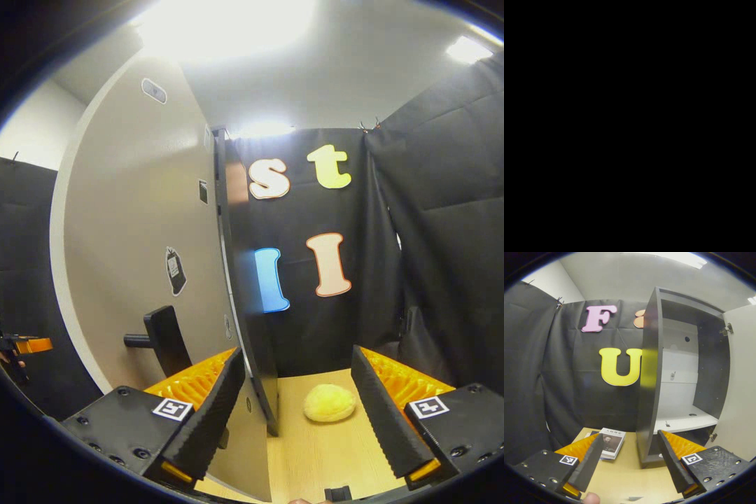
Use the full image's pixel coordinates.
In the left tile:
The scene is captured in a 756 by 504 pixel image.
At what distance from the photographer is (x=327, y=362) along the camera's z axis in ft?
2.878

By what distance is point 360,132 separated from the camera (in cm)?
97.1

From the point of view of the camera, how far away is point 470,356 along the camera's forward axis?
0.363 metres

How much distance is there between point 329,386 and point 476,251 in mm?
661

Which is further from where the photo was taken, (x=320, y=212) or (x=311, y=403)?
(x=320, y=212)

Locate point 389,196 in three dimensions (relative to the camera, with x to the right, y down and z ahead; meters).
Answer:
(0.596, -0.290, 0.821)

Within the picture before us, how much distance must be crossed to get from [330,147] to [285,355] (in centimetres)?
117.1

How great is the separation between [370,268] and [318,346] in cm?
47.0

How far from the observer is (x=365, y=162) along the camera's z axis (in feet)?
3.096

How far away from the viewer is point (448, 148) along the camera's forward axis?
445 millimetres

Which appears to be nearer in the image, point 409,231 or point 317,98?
point 409,231

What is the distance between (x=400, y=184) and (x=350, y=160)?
0.329 m

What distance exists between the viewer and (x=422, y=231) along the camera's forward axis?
2.078 ft

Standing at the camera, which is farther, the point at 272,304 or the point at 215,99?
the point at 215,99

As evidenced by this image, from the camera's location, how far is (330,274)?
0.916 metres

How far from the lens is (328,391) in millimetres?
526

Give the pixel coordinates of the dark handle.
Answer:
[161,339]

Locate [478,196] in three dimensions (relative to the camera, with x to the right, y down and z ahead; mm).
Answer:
(630, -195, 366)
